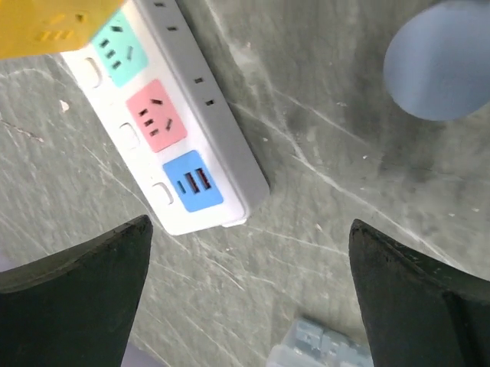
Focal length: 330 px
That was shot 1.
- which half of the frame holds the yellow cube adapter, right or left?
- Left.
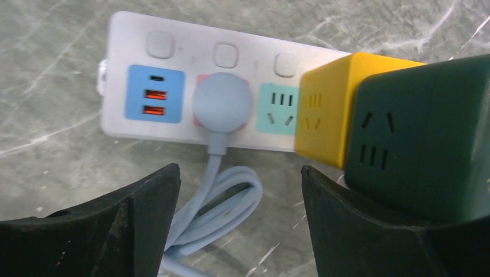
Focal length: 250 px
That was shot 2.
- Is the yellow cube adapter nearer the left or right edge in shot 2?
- Right.
